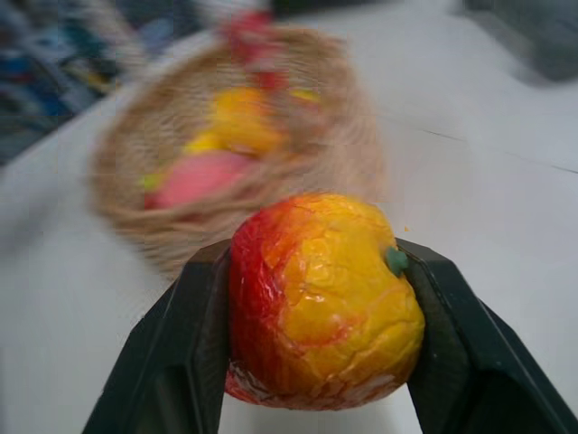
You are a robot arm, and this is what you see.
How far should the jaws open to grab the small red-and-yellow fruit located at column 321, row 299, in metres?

approx. 0.039 metres

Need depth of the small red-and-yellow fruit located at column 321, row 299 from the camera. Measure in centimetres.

approx. 6.5 centimetres

